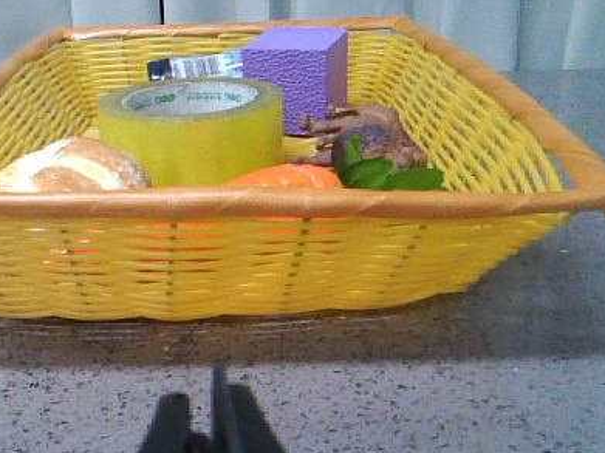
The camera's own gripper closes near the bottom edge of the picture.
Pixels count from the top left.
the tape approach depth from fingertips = 12 in
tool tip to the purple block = 17 in
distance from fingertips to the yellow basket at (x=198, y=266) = 6 in
